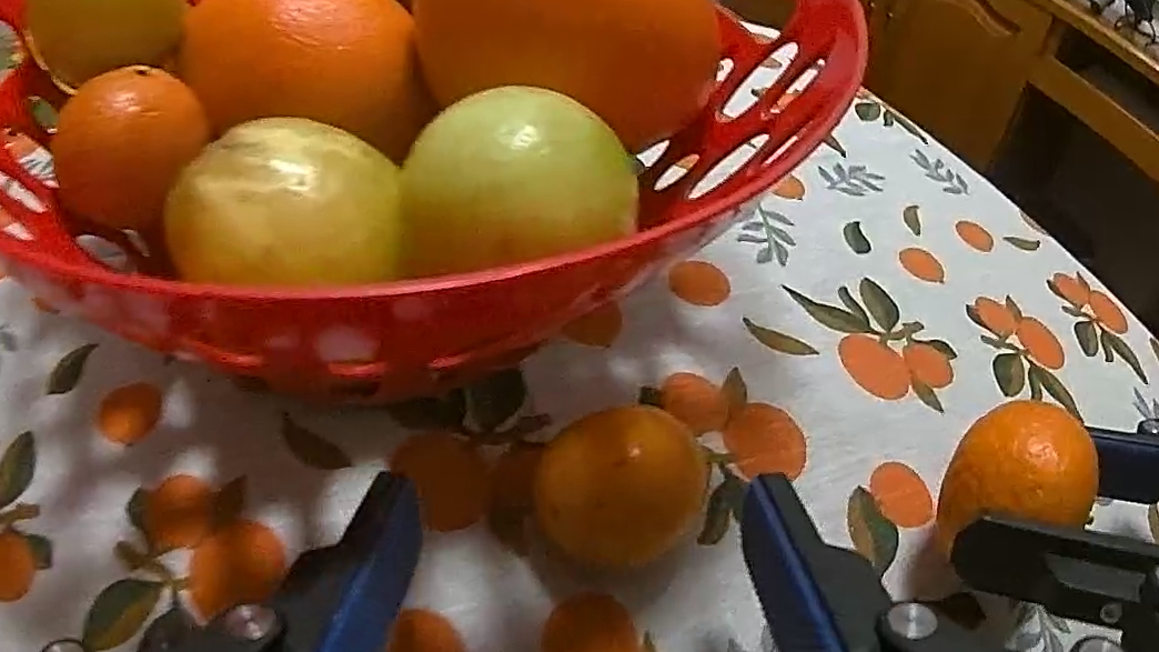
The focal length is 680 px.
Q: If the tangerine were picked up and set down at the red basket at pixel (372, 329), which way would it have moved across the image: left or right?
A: left
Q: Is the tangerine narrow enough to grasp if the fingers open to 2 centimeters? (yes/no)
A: no
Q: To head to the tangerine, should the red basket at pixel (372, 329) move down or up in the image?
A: down
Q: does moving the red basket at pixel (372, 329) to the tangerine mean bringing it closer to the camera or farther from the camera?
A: farther
